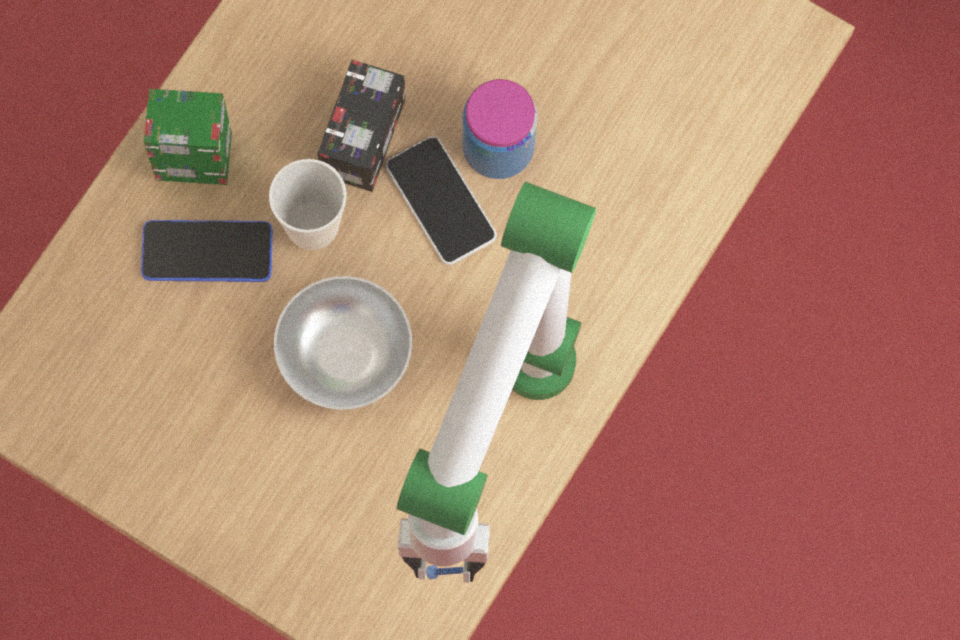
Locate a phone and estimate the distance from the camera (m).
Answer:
[207,251], 3.085 m

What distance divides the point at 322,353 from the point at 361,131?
261 mm

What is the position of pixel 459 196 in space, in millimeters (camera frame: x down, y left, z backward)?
(-146, 24, -3107)

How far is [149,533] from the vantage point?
3.000 meters

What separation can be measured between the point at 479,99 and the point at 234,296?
14.53 inches

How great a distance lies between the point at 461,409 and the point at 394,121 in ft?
2.162

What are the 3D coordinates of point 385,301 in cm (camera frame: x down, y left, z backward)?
(-2.1, 10.9, -304.4)

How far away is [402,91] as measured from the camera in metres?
3.098

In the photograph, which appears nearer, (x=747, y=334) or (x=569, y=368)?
(x=569, y=368)

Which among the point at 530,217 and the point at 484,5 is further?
the point at 484,5

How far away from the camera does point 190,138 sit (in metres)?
2.989

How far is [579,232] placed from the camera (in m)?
2.441

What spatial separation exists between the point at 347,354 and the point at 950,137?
1419mm

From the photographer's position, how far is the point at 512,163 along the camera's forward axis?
3.071m

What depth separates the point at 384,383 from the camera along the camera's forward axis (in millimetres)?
3031

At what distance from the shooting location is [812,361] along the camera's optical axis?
4012 mm

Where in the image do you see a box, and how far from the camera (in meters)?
(363, 123), 3.054 meters

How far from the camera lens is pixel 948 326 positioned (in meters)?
4.030
